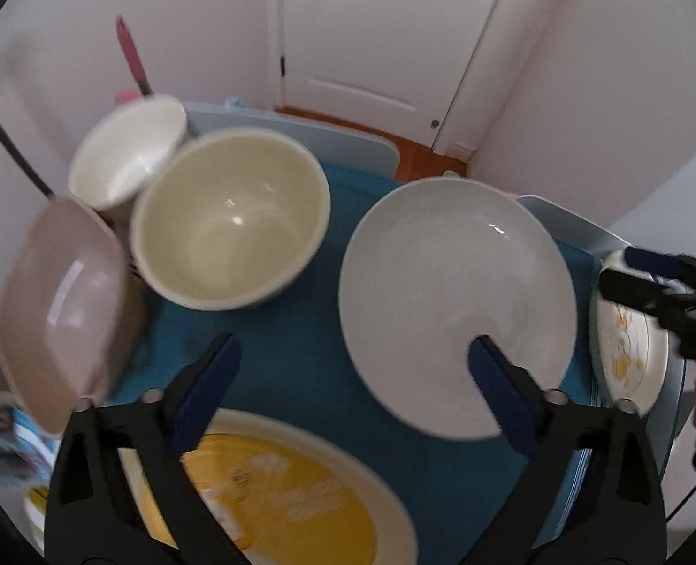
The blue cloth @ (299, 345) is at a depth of 0.185 m.
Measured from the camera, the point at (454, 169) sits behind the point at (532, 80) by 0.501 m.
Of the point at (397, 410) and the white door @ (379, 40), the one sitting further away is the white door @ (379, 40).
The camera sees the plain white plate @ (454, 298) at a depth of 0.203 m.
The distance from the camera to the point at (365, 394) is 0.177 m.
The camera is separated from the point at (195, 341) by 0.176 m.
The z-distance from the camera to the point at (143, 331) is 0.172 m.
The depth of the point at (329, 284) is 0.201 m.
